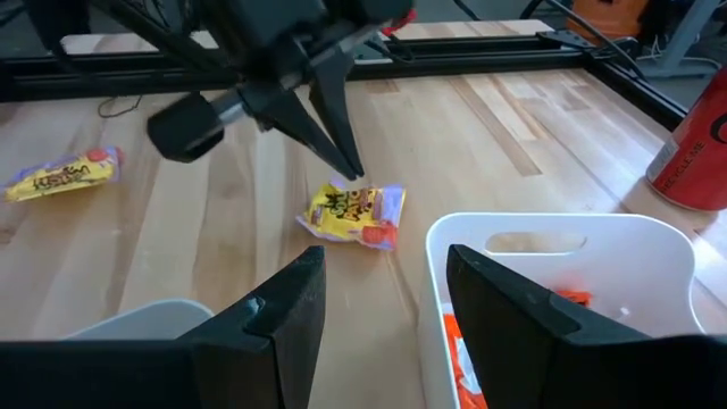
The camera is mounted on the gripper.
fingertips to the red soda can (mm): 323
